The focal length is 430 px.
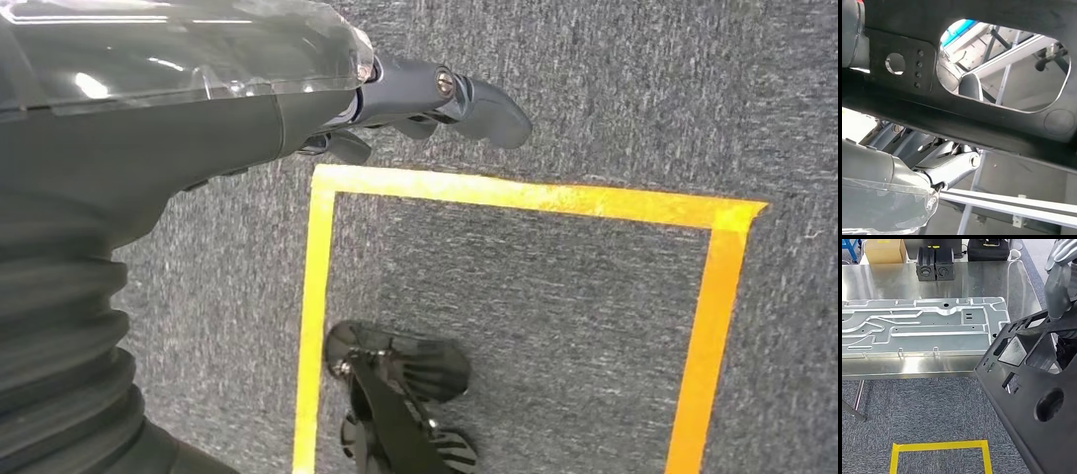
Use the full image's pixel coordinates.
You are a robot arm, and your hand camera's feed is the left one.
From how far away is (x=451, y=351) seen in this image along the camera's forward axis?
41.5 centimetres

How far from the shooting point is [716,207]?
0.355 meters

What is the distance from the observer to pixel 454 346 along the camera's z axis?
41.5cm
